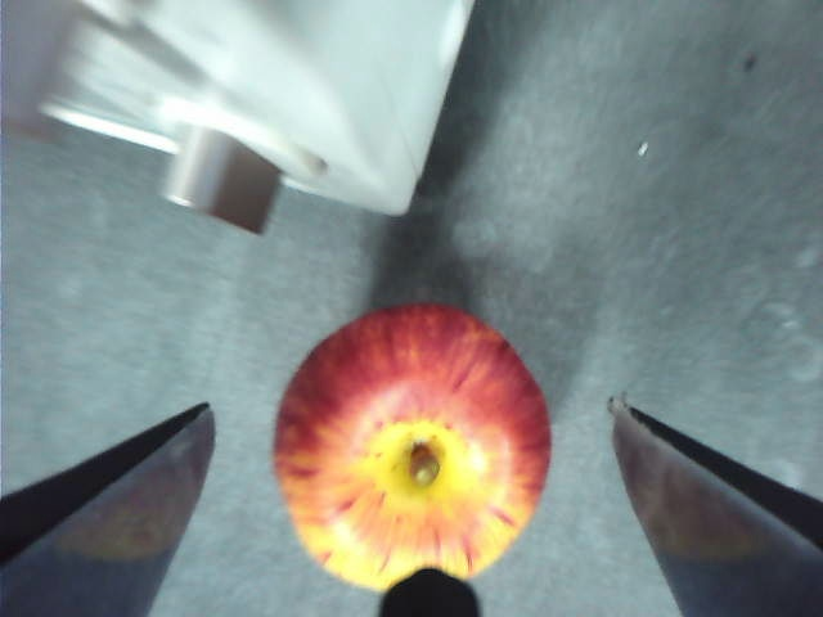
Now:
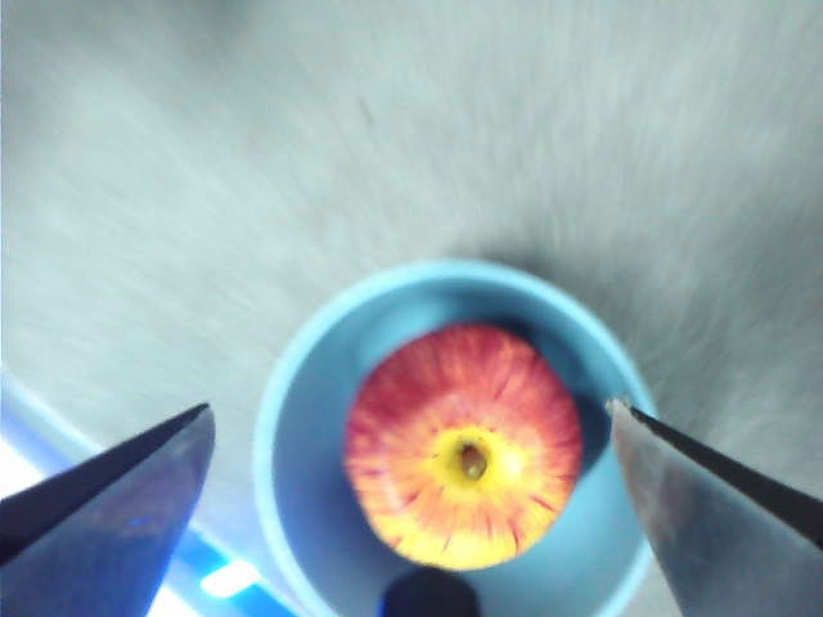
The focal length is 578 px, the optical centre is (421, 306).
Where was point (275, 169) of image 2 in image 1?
out of view
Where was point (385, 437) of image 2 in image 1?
moved
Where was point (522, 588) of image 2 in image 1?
out of view
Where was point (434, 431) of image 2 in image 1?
moved
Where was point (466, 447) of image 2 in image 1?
moved
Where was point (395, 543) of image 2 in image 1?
moved
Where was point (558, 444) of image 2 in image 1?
moved
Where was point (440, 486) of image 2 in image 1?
moved
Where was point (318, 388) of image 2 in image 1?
out of view
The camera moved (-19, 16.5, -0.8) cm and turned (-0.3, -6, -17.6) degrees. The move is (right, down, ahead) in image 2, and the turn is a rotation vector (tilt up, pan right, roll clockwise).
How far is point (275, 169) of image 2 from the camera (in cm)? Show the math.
Same point in image 1: out of view, so can't triangulate
Depth ≈ 24.8 cm
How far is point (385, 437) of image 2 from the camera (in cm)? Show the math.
Same point in image 1: it moved, so can't triangulate
Depth ≈ 16.6 cm
